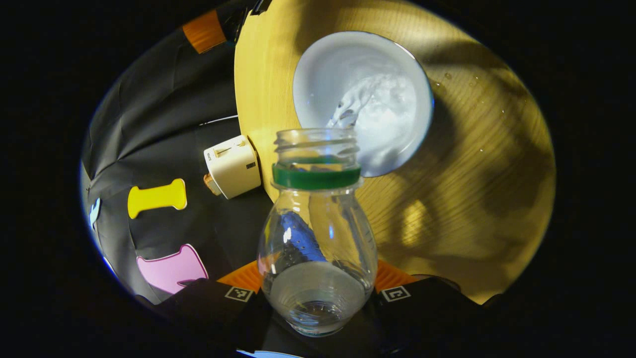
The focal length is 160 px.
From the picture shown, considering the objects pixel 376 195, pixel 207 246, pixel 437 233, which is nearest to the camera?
pixel 437 233

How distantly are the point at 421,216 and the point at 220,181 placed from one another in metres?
0.456

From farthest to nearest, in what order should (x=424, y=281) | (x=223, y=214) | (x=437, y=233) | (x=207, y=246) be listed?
(x=223, y=214) → (x=207, y=246) → (x=437, y=233) → (x=424, y=281)

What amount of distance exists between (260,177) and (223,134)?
0.913ft

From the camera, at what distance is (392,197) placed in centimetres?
14.5

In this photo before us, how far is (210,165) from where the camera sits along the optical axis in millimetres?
348

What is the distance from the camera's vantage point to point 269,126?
0.999 ft

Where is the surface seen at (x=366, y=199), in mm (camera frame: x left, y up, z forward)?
(-57, -24, 176)

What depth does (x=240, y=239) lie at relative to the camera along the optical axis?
0.382 metres

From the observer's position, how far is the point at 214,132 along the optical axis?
518 millimetres

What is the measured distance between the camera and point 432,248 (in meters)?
0.118

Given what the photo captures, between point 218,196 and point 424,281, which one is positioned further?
point 218,196

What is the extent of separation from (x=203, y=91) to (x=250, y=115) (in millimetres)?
499

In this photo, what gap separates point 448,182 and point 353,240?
0.089 m

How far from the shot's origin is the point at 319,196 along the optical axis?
0.075 metres

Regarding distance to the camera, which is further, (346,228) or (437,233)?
(437,233)

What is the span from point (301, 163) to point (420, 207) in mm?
116

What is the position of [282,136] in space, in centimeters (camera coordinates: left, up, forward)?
(1.7, 2.6, 7.6)

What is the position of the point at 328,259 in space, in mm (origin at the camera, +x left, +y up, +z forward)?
(-5, -44, 71)

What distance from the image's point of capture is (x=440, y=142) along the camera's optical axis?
82 mm

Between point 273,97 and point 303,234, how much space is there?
0.267 meters

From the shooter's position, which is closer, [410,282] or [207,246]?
[410,282]

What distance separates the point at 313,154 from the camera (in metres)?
0.075
